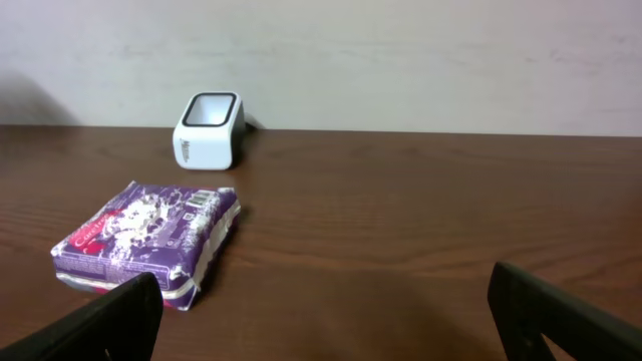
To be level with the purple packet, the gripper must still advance 16.6 centimetres.
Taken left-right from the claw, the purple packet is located 14.2 centimetres to the left.
